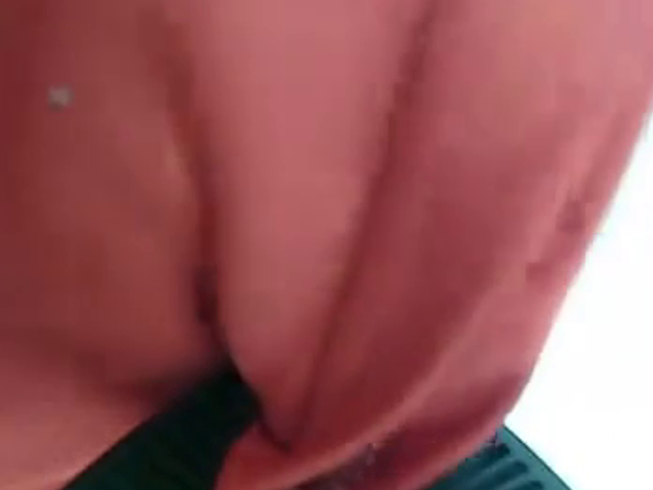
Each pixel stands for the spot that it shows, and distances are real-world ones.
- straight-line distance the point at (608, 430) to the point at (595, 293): 27 mm
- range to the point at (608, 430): 136 mm
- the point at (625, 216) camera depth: 118 mm
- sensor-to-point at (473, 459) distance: 106 mm
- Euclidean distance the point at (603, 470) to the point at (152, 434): 76 mm
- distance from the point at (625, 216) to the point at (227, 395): 61 mm
